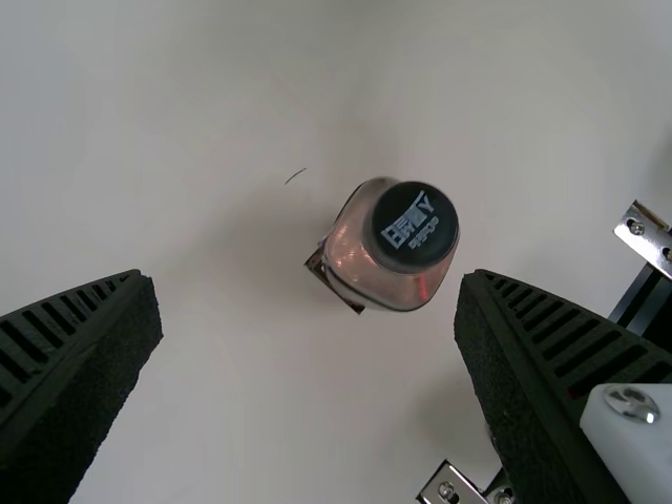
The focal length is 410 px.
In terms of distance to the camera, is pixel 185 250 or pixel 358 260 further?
pixel 185 250

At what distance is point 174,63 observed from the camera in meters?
0.357

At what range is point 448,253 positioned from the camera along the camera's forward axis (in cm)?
18.1

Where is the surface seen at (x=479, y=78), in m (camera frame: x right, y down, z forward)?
(0.131, -0.153, 0.372)

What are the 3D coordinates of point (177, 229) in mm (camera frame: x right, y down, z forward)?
(-130, -13, 335)

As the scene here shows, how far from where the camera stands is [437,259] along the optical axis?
0.179m

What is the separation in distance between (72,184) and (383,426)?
0.320 meters

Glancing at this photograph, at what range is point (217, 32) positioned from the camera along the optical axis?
1.195ft

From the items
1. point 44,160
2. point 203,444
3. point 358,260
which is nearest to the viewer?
point 358,260

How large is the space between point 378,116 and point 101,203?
24.5 cm

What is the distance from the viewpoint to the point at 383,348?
0.331m

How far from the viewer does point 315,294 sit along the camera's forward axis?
333 mm

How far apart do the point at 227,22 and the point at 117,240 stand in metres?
0.216

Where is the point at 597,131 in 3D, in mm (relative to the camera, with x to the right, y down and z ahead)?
(239, -104, 371)

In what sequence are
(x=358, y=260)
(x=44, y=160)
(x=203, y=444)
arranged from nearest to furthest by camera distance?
(x=358, y=260)
(x=203, y=444)
(x=44, y=160)

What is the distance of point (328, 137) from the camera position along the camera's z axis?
0.355 m

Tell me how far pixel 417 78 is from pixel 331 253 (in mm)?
228

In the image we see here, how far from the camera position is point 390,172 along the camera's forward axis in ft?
1.159

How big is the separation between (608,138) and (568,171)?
0.053 m

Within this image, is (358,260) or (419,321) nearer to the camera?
(358,260)

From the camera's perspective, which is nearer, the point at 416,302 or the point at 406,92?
the point at 416,302

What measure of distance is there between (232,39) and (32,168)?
202 mm

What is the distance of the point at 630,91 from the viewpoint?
0.379m
